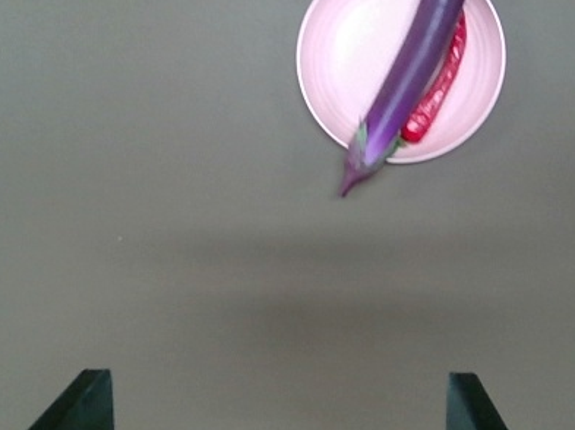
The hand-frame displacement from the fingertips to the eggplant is 9.1 centimetres right, 12.2 centimetres up and 34.6 centimetres forward.
